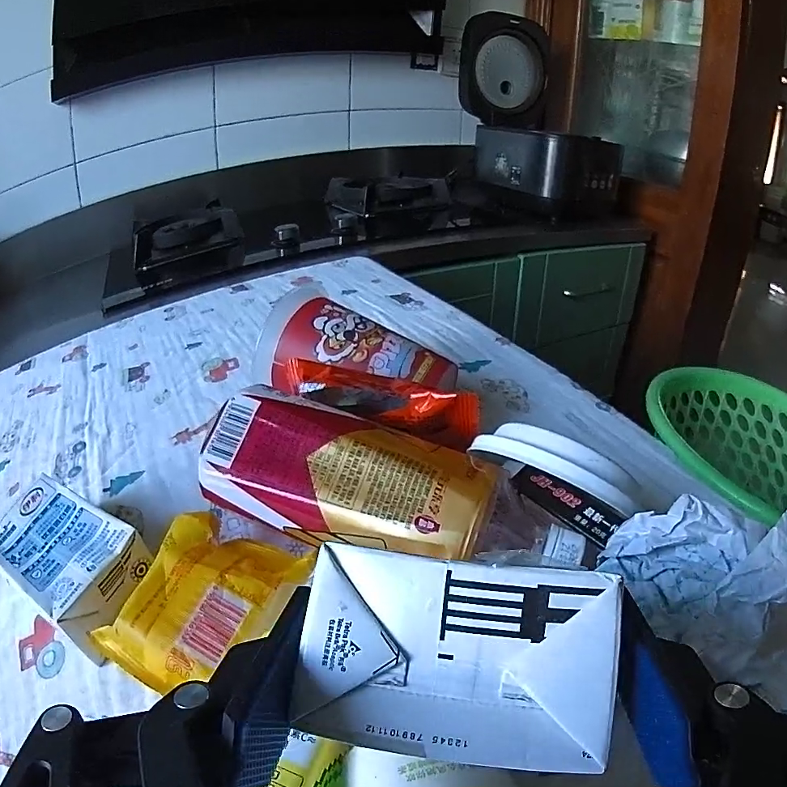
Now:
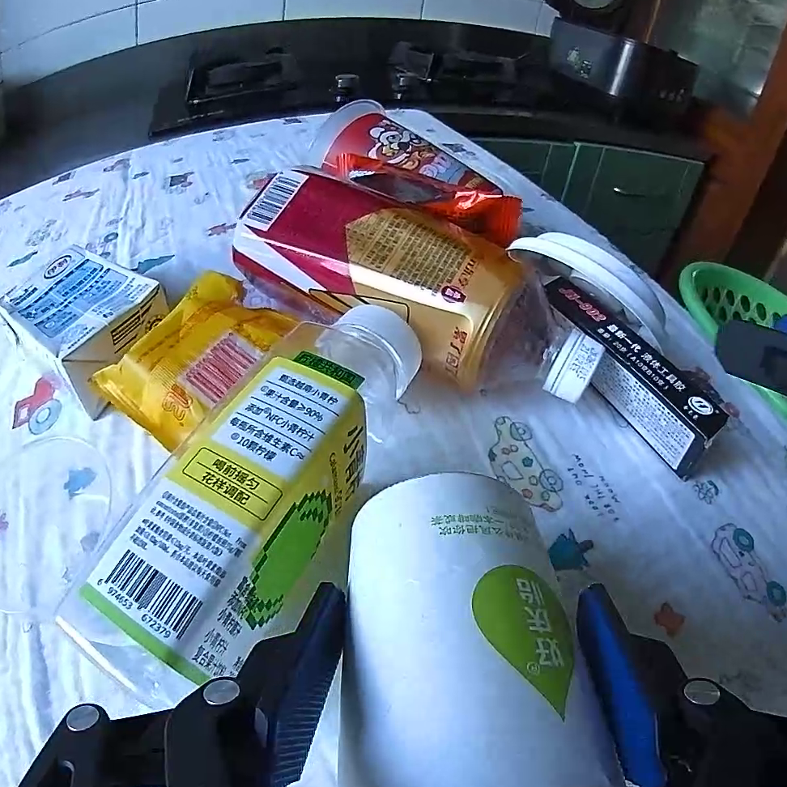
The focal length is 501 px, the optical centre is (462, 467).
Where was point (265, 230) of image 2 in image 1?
[227, 467]
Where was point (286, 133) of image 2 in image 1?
[234, 306]
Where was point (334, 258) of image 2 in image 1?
[301, 496]
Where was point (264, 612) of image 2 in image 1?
out of view
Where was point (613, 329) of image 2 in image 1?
[590, 513]
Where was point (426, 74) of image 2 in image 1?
[363, 209]
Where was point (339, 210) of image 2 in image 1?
[297, 440]
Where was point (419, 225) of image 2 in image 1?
[379, 450]
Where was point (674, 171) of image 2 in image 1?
[617, 259]
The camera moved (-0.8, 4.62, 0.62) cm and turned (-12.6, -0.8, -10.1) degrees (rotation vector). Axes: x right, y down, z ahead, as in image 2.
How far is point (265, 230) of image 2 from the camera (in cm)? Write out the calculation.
Same point in image 1: (227, 467)
Lens distortion: too large to triangulate
Estimated depth ≈ 20.2 cm
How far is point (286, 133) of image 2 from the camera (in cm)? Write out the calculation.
Same point in image 1: (234, 306)
Lens distortion: too large to triangulate
Estimated depth ≈ 44.8 cm
